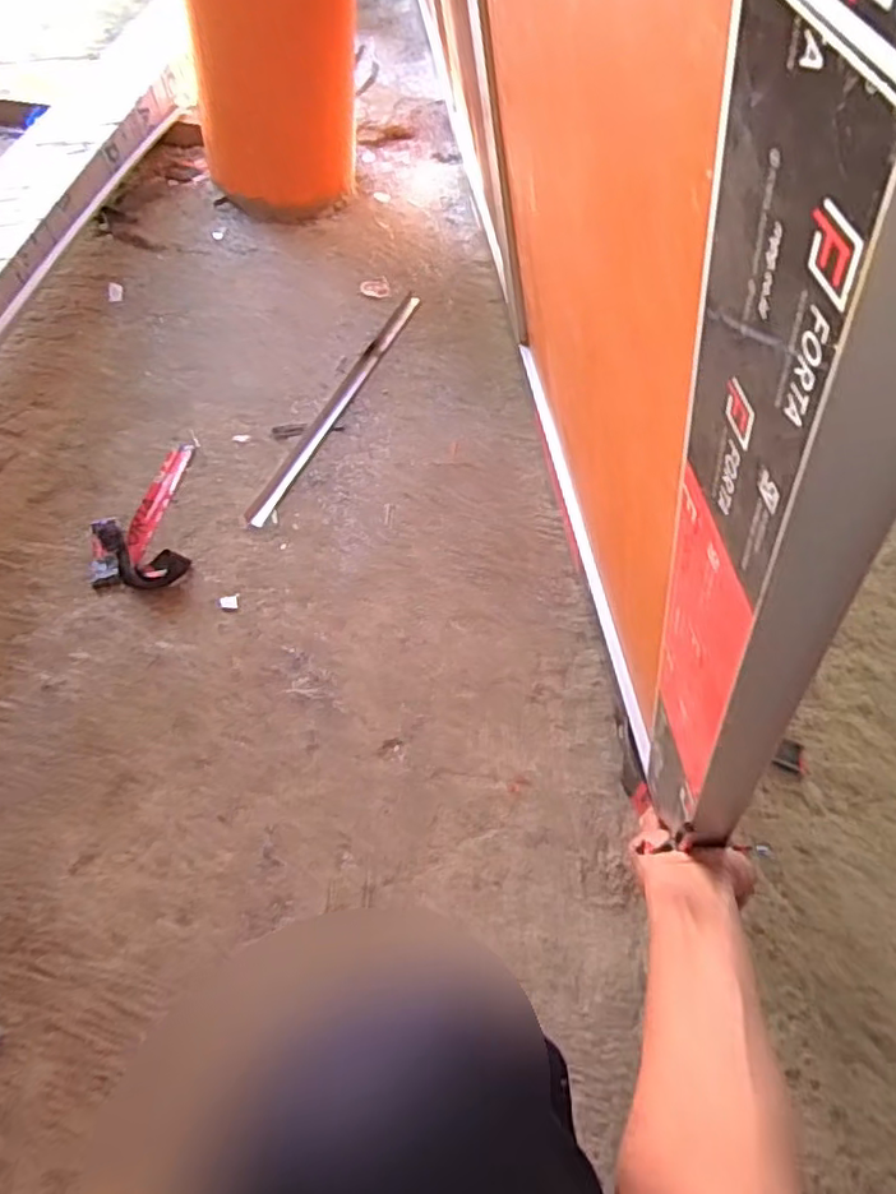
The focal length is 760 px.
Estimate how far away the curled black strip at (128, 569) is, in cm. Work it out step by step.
Endpoints: (91, 526), (188, 575)
Physical size ≈ 12.9 cm
Size in the image = √((188 - 91)² + (575 - 526)²) = 109 px
Depth = focal length · physical size / size in the image = 760 · 12.9 / 109 = 89.9 cm
